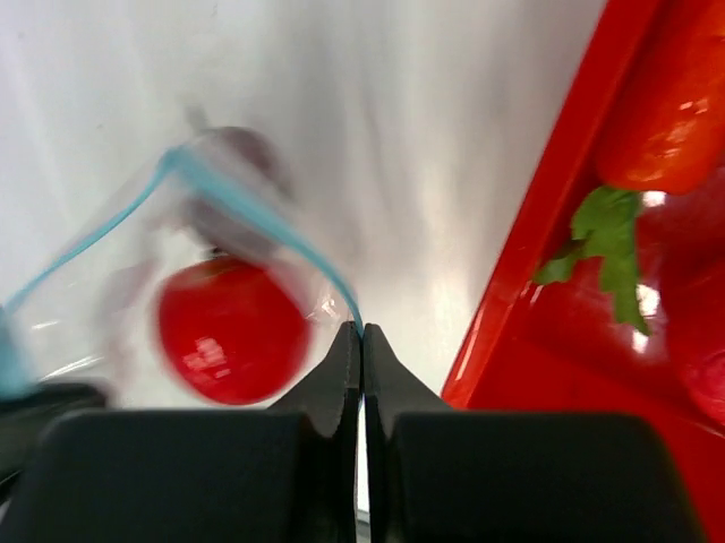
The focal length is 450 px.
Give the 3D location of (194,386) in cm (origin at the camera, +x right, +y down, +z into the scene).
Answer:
(-7.8, 5.0, 19.9)

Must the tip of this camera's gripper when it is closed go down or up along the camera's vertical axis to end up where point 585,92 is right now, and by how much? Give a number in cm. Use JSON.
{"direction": "up", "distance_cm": 7.8}

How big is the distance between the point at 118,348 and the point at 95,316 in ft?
0.135

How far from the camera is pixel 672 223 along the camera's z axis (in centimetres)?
20.1

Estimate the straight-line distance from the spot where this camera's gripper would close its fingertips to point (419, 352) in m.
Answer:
0.153

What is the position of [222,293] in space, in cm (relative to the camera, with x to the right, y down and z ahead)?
(-6.4, 0.8, 19.6)

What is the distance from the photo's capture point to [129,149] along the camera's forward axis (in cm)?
35.4

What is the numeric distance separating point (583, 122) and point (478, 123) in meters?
0.094

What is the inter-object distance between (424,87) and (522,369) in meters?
0.162

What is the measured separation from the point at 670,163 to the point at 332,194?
18.1 centimetres

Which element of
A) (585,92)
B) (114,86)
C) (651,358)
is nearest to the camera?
(585,92)

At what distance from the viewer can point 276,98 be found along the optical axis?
279mm

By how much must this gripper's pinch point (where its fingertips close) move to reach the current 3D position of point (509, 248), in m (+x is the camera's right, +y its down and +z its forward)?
(0.055, -0.030, 0.018)

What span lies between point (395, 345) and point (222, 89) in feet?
0.681

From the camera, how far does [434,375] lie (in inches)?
11.63

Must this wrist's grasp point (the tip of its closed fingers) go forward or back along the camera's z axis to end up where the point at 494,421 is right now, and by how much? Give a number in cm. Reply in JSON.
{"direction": "back", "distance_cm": 11.5}

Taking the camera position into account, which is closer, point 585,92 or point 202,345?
point 585,92

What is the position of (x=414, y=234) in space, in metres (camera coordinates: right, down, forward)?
(0.028, -0.025, 0.268)

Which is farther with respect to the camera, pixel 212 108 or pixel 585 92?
pixel 212 108

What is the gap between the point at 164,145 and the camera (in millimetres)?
335

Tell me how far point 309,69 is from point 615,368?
0.795 ft

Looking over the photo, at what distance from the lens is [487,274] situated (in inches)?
10.08

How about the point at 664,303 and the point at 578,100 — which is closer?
the point at 578,100

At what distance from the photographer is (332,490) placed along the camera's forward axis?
0.055 meters

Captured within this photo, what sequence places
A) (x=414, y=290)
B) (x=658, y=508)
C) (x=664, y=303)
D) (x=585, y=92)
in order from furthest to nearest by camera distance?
(x=414, y=290) > (x=664, y=303) > (x=585, y=92) > (x=658, y=508)

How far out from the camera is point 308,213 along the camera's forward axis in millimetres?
297

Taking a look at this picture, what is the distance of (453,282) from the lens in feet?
0.876
